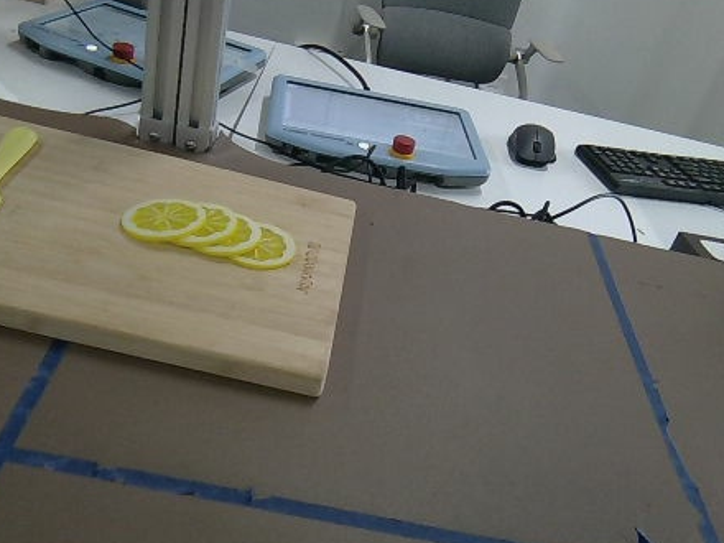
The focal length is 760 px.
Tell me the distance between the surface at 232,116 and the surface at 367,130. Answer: Approximately 0.186 meters.
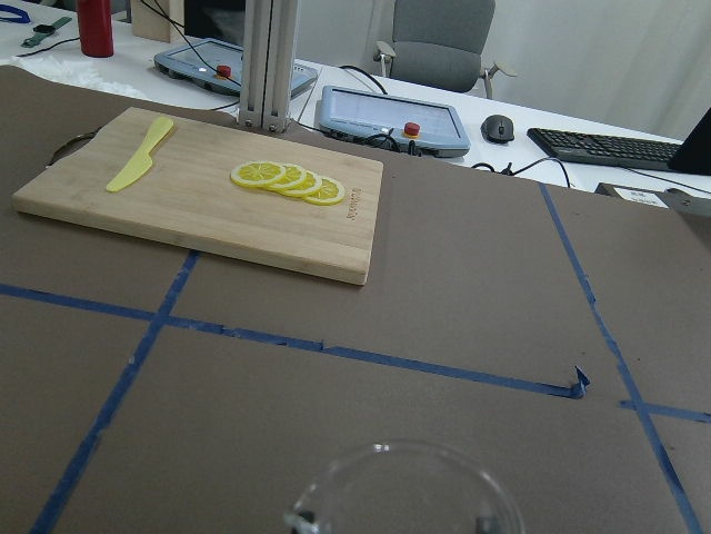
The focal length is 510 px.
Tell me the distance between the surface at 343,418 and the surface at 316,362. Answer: Approximately 0.054 meters.
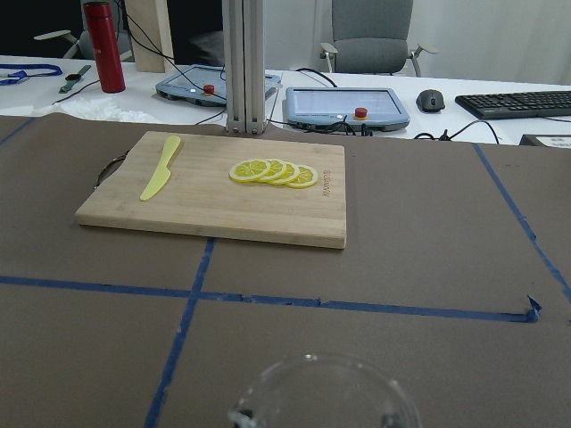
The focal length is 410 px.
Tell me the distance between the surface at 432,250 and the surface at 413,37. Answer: Approximately 2.281 meters.
